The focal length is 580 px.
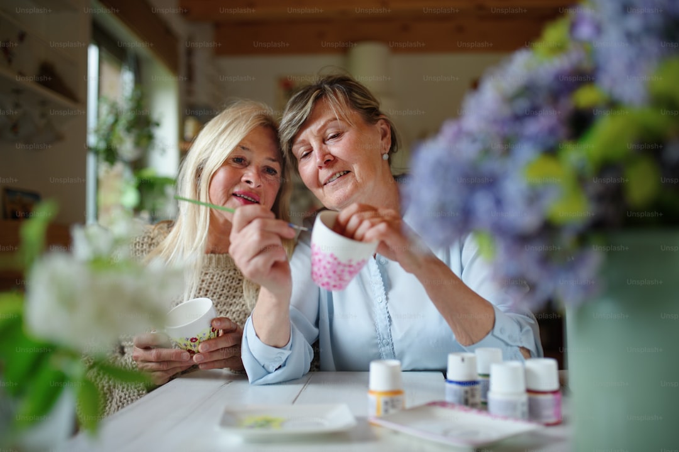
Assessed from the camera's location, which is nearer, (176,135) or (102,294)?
(102,294)

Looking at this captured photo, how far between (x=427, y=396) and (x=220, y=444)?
16.1 inches

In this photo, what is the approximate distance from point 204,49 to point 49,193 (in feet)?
9.38

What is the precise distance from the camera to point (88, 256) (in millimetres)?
610

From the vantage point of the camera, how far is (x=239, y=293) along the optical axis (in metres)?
1.69

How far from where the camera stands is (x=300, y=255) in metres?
1.61

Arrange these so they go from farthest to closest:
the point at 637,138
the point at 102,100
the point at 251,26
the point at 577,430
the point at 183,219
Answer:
the point at 251,26 > the point at 102,100 > the point at 183,219 > the point at 577,430 > the point at 637,138

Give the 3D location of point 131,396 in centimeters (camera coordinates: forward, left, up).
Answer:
(159, 57, -47)

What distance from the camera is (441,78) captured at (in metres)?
5.29

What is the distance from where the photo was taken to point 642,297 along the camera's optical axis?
593 mm

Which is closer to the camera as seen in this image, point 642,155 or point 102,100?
point 642,155

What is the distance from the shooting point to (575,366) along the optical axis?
0.63 meters

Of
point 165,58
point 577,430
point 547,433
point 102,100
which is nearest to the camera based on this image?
point 577,430

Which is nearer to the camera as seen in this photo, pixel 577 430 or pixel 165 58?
pixel 577 430

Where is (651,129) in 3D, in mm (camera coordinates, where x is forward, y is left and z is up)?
(502, -271, 84)

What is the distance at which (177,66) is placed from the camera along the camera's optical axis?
450 cm

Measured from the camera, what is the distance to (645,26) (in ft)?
1.71

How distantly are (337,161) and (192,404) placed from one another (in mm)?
810

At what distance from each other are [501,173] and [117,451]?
589mm

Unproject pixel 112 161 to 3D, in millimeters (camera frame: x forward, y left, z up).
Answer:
(3256, 1278, 362)

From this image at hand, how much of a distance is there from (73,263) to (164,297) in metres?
0.09

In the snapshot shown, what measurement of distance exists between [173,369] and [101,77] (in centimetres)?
289

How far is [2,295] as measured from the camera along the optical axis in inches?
24.0
